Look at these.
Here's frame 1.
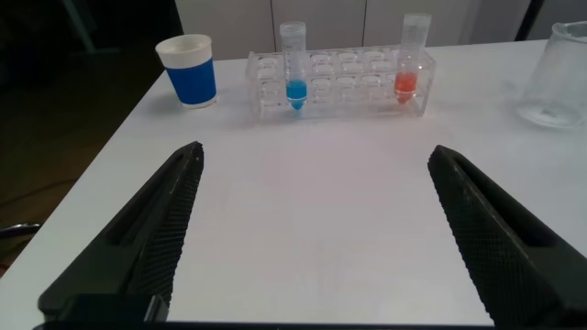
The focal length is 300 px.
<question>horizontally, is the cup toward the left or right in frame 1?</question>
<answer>Left.</answer>
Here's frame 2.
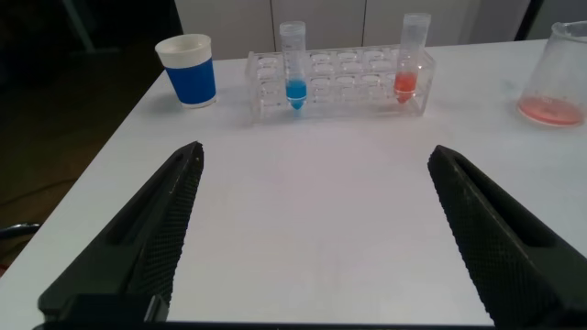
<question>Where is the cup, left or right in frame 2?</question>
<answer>Left.</answer>
